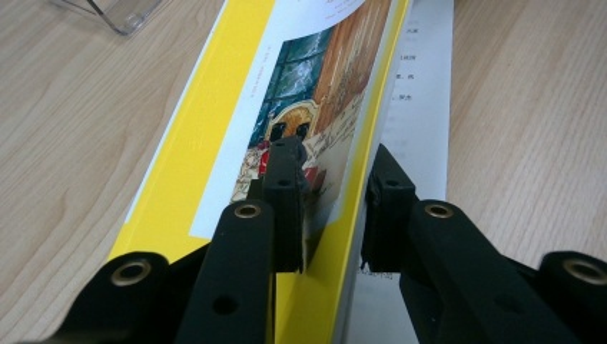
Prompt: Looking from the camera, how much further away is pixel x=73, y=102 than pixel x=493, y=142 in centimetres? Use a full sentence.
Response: How much farther pixel x=73, y=102 is than pixel x=493, y=142 from the camera: 7.5cm.

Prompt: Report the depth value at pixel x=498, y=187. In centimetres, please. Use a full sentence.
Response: From where the picture was taken, pixel x=498, y=187 is about 13.5cm away.

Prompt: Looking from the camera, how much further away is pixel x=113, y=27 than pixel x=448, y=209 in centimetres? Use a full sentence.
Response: With pixel x=448, y=209 set to zero depth, pixel x=113, y=27 sits at 14.9cm.

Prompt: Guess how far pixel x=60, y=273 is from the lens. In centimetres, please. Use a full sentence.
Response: Seen from the camera, pixel x=60, y=273 lies at a depth of 16.2cm.

